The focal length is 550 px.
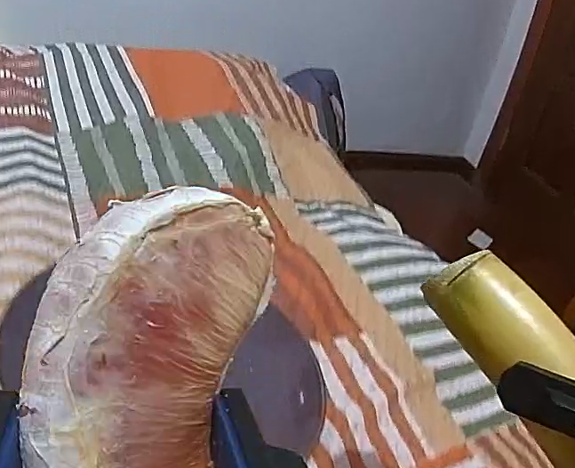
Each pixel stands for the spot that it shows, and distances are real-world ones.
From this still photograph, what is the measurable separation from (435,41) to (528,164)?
0.624m

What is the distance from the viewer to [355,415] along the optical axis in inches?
13.40

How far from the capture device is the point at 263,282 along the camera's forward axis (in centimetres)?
12.1

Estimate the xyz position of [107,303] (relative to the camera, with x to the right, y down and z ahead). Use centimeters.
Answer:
(-3.4, 1.3, 9.9)

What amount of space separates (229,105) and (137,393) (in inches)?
21.02

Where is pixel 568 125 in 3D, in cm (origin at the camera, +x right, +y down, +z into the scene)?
(112.3, -41.4, 190.5)

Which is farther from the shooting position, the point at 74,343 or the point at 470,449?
the point at 470,449

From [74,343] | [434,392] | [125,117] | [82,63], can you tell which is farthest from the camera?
[82,63]

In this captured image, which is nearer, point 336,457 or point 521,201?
point 336,457

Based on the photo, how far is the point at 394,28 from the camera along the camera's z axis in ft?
5.833

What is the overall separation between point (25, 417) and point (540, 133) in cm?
226.2

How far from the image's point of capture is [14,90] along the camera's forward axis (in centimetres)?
52.4

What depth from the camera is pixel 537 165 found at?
2054 millimetres

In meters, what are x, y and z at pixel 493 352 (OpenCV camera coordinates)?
(0.082, 0.043, 0.199)

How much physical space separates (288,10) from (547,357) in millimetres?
1526

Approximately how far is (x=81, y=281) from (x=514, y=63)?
7.588 feet

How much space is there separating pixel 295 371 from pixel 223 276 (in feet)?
0.774

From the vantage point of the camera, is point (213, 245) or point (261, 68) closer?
point (213, 245)

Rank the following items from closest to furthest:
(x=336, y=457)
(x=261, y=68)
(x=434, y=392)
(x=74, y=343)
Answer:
(x=74, y=343) → (x=336, y=457) → (x=434, y=392) → (x=261, y=68)

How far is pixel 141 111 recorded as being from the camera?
0.553 metres

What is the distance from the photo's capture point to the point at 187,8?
4.547ft

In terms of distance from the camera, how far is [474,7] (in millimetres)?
1900

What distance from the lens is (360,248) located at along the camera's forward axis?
499mm
